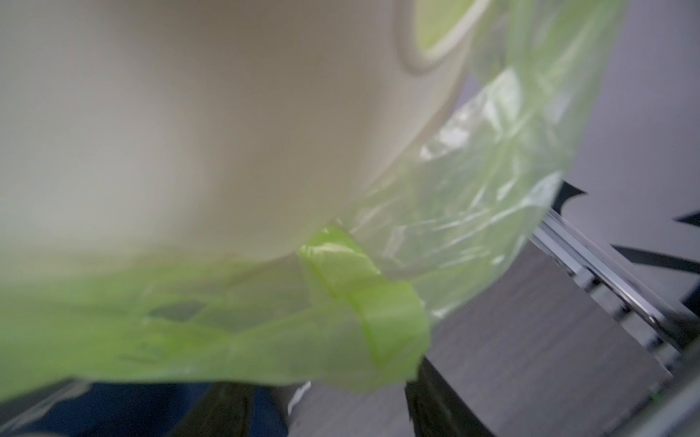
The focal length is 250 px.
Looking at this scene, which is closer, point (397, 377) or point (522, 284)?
point (397, 377)

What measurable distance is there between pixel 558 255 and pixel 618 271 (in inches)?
1.87

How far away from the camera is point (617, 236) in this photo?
0.235 meters

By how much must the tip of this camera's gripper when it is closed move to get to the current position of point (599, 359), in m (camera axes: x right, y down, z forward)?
(0.221, 0.058, 0.110)

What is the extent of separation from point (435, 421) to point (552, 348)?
231 millimetres

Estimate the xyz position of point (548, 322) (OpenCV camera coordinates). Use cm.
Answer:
(19.2, 8.6, 22.1)

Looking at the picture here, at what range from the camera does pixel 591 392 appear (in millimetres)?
200

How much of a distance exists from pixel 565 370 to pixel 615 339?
48 mm

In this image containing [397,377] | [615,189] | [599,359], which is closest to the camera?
[397,377]

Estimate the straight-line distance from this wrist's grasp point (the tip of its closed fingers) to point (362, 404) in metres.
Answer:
0.181

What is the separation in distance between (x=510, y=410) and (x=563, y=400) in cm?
4.2

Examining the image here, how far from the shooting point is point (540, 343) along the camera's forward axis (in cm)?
21.7

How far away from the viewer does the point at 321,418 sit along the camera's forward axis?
0.236 meters

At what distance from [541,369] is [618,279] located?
0.109 m

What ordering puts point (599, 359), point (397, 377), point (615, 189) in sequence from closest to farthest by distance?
point (397, 377) → point (599, 359) → point (615, 189)

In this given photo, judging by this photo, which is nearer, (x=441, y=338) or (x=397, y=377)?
(x=397, y=377)

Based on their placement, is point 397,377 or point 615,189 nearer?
point 397,377

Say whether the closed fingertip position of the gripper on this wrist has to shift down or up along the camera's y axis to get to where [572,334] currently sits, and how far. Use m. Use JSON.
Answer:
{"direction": "down", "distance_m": 0.043}

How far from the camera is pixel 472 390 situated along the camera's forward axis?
0.216m

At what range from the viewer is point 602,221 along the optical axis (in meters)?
0.240

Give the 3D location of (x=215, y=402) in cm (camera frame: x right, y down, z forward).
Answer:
(-3.3, 4.7, 6.7)

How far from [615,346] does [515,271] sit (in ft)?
0.283

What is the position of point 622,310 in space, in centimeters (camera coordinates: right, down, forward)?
(25.1, 7.4, 21.5)

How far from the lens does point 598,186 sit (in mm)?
237

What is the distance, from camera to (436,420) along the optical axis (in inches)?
2.44

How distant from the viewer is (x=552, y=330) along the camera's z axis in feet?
0.716
